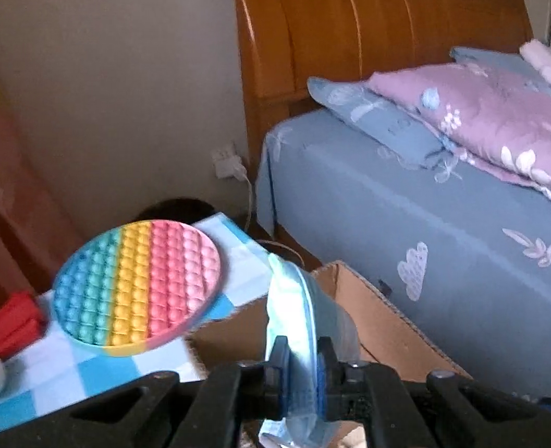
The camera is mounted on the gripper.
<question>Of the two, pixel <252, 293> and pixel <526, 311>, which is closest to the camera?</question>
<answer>pixel <252, 293></answer>
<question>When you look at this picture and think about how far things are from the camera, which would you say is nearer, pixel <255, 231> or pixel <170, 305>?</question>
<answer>pixel <170, 305></answer>
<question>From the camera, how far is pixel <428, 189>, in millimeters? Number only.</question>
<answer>716</answer>
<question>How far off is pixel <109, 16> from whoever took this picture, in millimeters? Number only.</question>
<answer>819</answer>
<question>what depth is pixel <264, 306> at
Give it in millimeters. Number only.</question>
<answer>271</answer>
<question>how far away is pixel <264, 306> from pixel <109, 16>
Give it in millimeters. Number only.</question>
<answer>904</answer>
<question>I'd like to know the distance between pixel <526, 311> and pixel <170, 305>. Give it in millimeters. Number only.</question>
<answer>515</answer>
